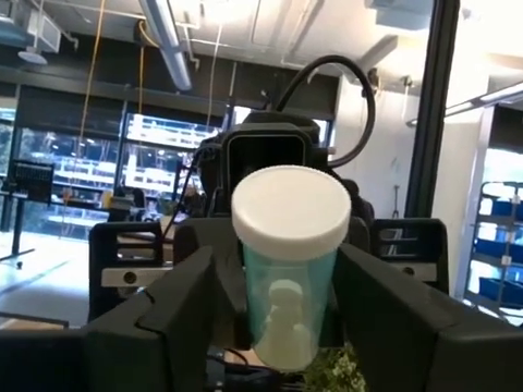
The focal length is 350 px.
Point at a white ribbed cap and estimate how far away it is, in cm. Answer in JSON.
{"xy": [292, 201], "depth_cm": 7.9}
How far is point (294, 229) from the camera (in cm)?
7.3
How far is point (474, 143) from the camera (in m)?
4.365
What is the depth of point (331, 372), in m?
0.449
